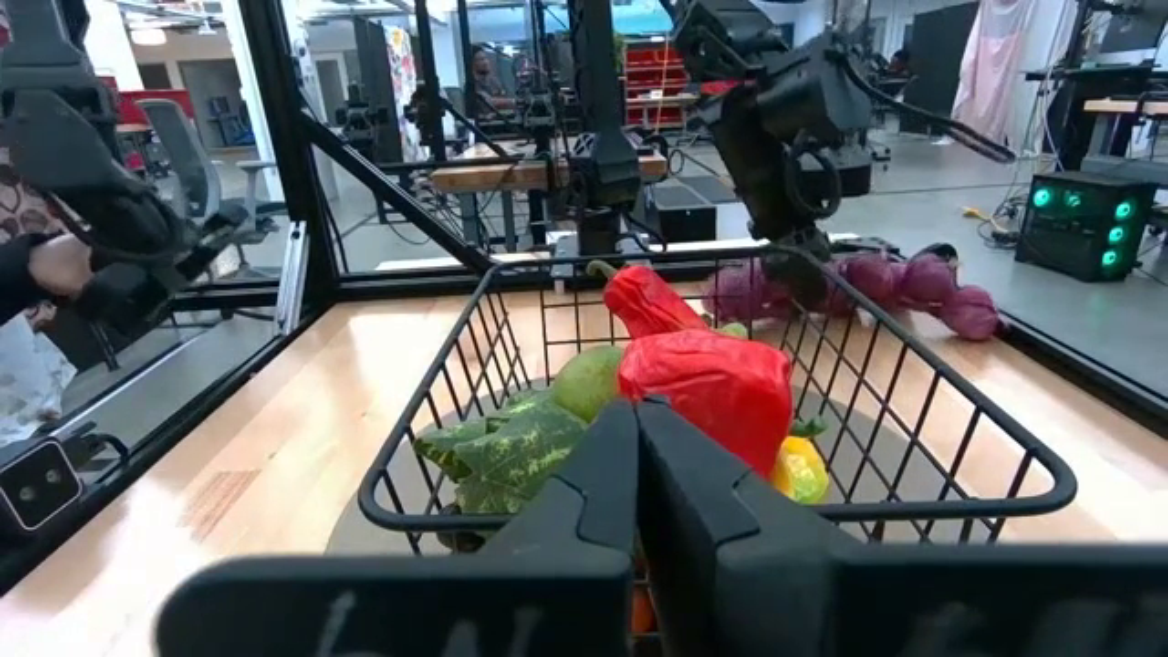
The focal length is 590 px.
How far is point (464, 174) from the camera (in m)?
1.836
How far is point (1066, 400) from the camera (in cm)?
43.4
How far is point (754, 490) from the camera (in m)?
0.070
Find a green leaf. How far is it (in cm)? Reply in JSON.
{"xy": [517, 455], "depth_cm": 18.1}
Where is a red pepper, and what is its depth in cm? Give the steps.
Position in the image: (719, 375)
Opposite edges: (641, 338), (790, 424)
Span in the image = √((790 − 641)² + (424 − 338)²) = 172 px
True span ≈ 7.7 cm
Depth = focal length × true span / span in the image = 590 × 7.7 / 172 = 26.4 cm
